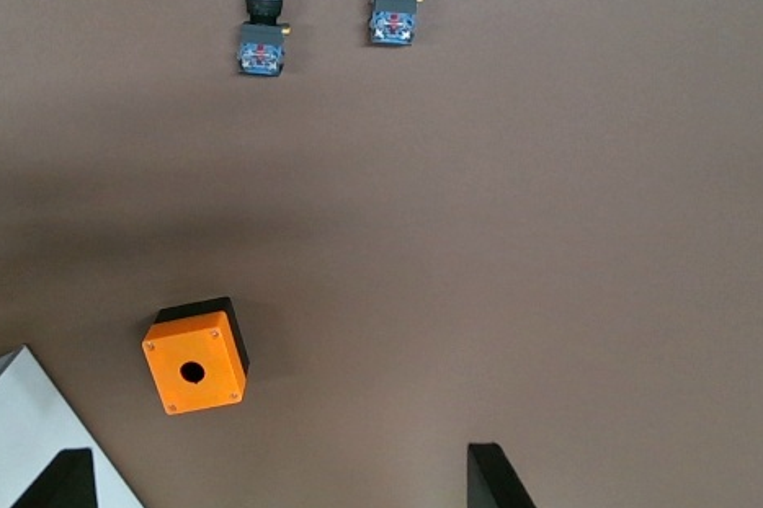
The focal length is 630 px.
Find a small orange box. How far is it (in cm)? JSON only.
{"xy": [195, 353], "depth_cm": 55.4}
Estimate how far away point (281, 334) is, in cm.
61.7
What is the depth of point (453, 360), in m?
0.62
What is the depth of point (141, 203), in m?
0.57
